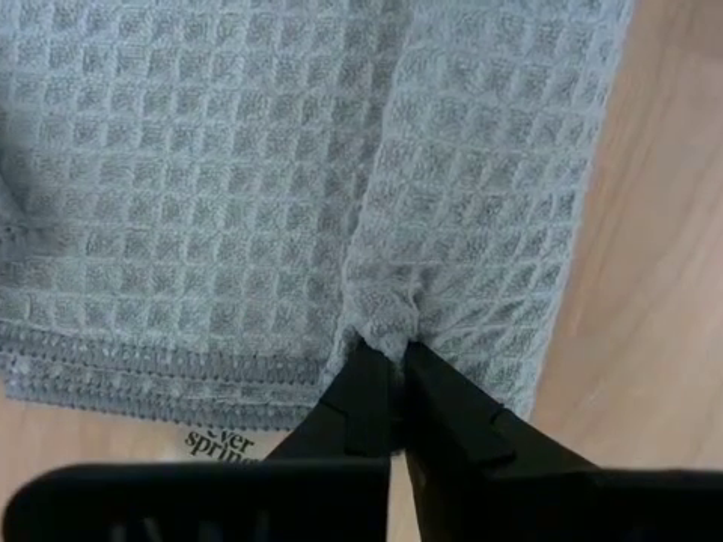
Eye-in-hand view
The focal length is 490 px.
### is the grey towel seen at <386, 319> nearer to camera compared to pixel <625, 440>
Yes.

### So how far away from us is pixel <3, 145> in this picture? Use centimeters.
10.6 centimeters.

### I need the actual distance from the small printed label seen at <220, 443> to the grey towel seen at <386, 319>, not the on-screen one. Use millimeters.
54 millimeters.

